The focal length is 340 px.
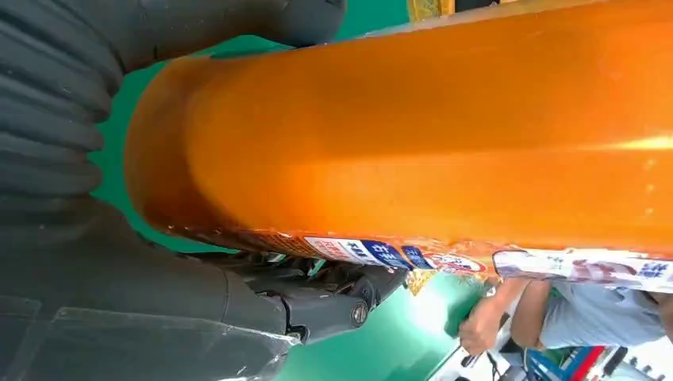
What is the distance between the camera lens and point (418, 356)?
609mm

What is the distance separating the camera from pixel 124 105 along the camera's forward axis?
19.2cm

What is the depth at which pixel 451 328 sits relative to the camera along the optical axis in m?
0.636

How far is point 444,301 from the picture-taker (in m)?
0.557

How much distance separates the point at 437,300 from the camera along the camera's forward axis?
21.38 inches

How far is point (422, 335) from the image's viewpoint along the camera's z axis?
0.574m

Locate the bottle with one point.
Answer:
(436, 136)

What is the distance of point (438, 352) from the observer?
25.78 inches

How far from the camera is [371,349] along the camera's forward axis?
1.601 feet
